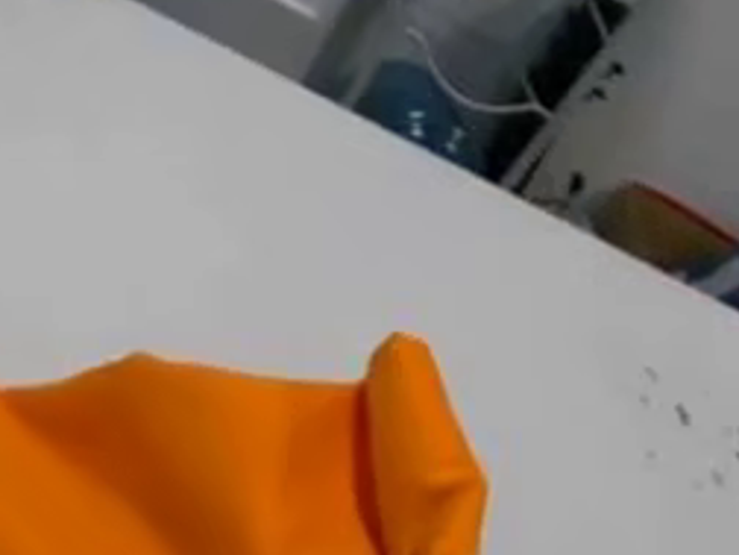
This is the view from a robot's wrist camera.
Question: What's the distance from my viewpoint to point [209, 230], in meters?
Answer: Approximately 0.43 m

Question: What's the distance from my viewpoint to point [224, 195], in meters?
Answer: Approximately 0.45 m

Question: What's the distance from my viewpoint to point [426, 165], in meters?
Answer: Approximately 0.58 m

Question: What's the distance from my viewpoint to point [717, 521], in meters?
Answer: Approximately 0.48 m

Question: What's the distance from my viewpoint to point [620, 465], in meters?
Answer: Approximately 0.47 m

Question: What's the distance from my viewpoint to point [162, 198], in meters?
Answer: Approximately 0.42 m

